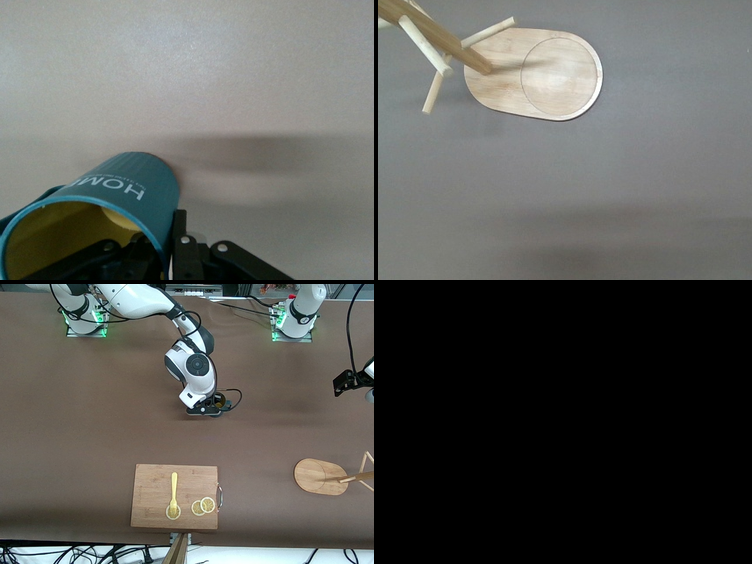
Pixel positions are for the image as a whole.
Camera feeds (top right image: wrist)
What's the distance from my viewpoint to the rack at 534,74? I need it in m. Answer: 0.546
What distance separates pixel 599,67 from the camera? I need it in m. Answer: 0.534
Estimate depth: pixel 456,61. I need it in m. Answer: 0.565
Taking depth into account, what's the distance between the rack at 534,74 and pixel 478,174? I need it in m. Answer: 0.187
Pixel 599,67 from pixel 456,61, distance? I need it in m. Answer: 0.230
